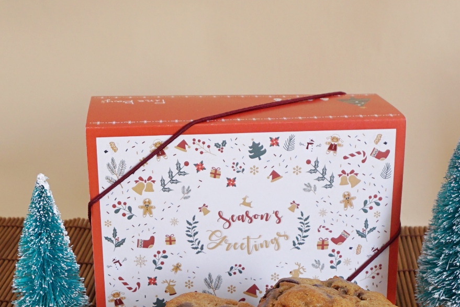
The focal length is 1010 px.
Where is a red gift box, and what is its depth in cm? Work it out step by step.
Pixel: (240, 195)
Edge pixels: (92, 212), (401, 173)
Span in the image = √((401 - 92)² + (212 - 173)²) = 311 px
Physical span ≈ 18.8 cm
Distance = focal length · physical span / span in the image = 1010 · 18.8 / 311 = 61.1 cm
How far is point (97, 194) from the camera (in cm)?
59.7
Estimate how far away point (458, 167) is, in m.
0.600
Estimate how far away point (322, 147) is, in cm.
60.5
